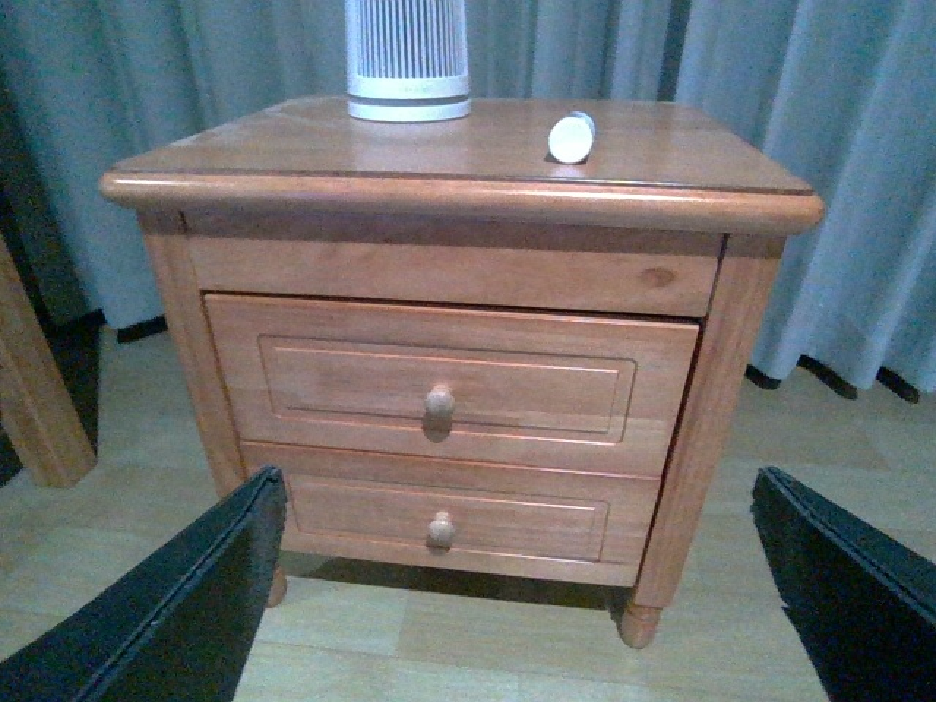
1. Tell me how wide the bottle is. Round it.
3 centimeters
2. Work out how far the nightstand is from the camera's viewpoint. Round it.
37 centimeters
